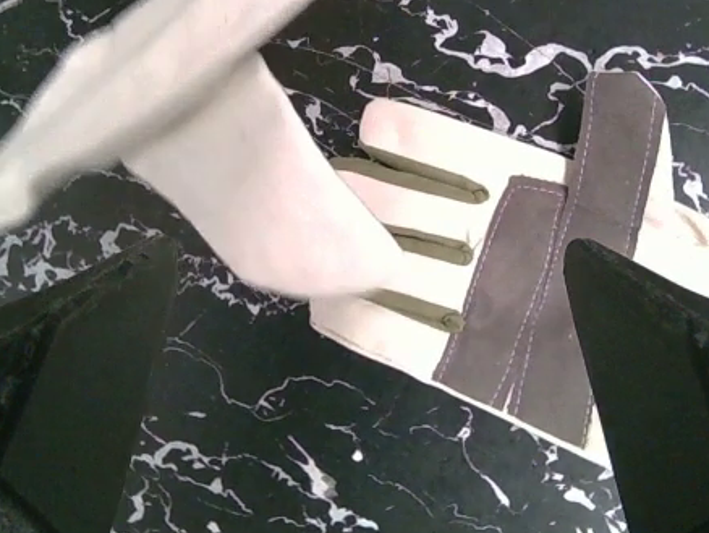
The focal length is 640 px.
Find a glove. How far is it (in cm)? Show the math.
Position in the image: (484, 209)
Endpoints: (508, 419), (656, 95)
Apparent size = sqrt((656 - 508)**2 + (419 - 95)**2) = 356 px
True size ~ 17.5 cm
Depth = focal length * true size / apparent size = 640 * 17.5 / 356 = 31.5 cm
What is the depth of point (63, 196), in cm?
40.9
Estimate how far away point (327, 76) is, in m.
0.38
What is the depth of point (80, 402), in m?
0.10
